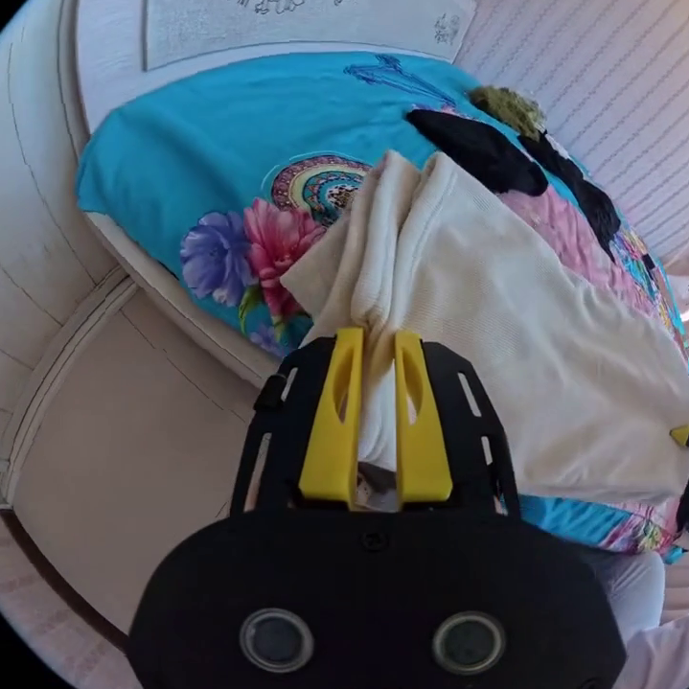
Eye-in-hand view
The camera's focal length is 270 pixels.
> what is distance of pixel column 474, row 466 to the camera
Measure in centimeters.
The camera is separated from pixel column 474, row 466 by 6.3cm.
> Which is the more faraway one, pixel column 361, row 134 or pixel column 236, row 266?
Between pixel column 361, row 134 and pixel column 236, row 266, the one lying at greater depth is pixel column 361, row 134.
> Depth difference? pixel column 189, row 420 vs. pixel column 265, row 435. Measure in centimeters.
Pixel column 189, row 420 is farther from the camera than pixel column 265, row 435 by 58.3cm.
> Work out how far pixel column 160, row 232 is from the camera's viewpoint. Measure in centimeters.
In camera coordinates, pixel column 160, row 232 has a depth of 23.2cm.
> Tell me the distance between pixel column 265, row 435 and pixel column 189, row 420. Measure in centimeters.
The vector from pixel column 265, row 435 to pixel column 189, row 420 has a length of 72.8cm.
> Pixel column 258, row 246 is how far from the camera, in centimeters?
The image puts pixel column 258, row 246 at a depth of 22.6cm.
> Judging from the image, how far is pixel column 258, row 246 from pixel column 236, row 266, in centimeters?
Straight-line distance, pixel column 258, row 246 to pixel column 236, row 266: 2.8cm.
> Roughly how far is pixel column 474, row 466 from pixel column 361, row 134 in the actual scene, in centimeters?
Going straight from pixel column 474, row 466 to pixel column 361, row 134 covers 46.7cm.
